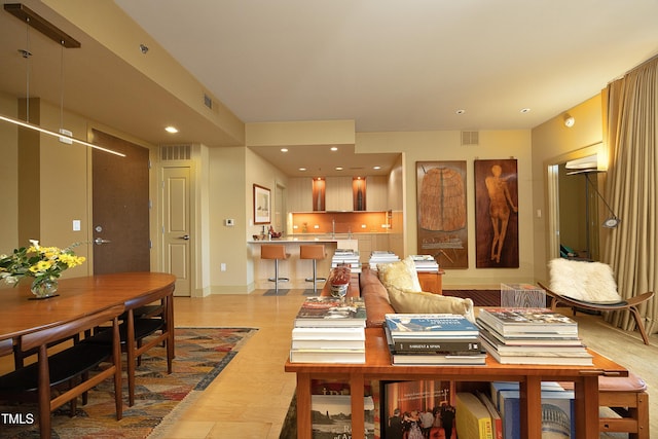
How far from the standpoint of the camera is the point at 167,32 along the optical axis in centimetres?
288

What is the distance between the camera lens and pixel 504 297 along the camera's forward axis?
16.7 feet

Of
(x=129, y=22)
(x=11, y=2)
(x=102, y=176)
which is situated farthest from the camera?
(x=102, y=176)

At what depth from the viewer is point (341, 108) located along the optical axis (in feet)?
16.1

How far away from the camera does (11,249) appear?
335 centimetres

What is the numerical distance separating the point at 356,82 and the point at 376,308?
3.18m

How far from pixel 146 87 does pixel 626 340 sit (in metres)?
5.61

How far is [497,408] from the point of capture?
1.28 metres

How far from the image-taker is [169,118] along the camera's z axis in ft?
13.5

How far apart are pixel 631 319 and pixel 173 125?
620 cm

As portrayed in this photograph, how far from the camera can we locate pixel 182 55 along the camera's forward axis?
3.28 m

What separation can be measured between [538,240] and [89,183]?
740 centimetres

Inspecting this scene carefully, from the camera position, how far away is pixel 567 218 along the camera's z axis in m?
6.53

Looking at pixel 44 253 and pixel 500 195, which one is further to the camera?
pixel 500 195

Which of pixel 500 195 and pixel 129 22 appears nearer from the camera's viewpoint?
pixel 129 22

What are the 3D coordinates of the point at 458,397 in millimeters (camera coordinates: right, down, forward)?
(557, 768, 1361)

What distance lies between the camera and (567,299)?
139 inches

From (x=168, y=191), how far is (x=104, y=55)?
324cm

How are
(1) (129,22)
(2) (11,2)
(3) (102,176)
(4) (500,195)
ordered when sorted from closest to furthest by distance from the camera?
(2) (11,2) → (1) (129,22) → (3) (102,176) → (4) (500,195)

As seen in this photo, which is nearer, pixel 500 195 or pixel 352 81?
pixel 352 81

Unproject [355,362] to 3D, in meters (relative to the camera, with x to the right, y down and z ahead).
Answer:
(0.10, 0.52, 1.16)

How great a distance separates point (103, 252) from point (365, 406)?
449cm

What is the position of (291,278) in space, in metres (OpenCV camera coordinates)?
(-0.72, 1.12, 6.03)
